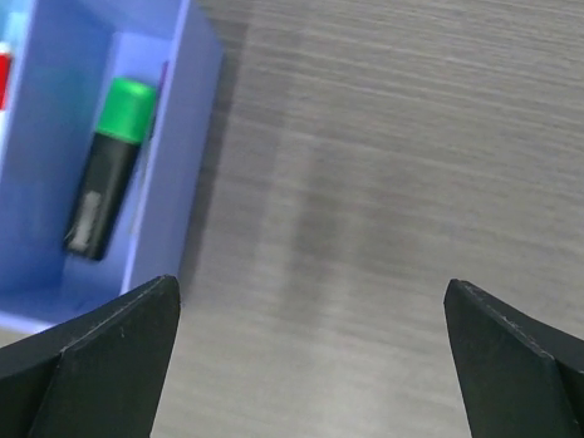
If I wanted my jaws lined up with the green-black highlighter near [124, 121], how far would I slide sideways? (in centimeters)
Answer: 10.6 cm to the left
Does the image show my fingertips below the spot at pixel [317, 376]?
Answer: no
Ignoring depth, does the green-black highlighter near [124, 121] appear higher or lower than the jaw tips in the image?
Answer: higher
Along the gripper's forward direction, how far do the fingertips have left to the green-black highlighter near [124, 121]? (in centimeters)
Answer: about 14.2 cm
